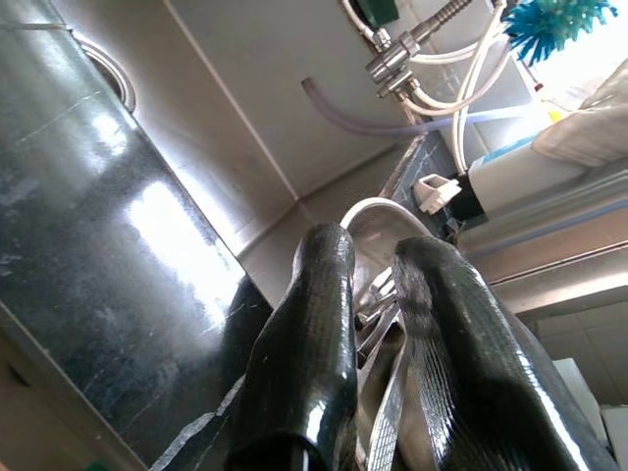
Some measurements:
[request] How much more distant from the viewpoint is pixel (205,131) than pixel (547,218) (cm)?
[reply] 20.9cm
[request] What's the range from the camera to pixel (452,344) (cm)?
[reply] 6.2cm
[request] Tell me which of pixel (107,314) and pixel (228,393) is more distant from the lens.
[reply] Pixel (228,393)
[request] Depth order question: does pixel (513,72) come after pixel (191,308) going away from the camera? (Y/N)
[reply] Y
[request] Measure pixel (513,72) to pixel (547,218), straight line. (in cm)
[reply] 25.3cm
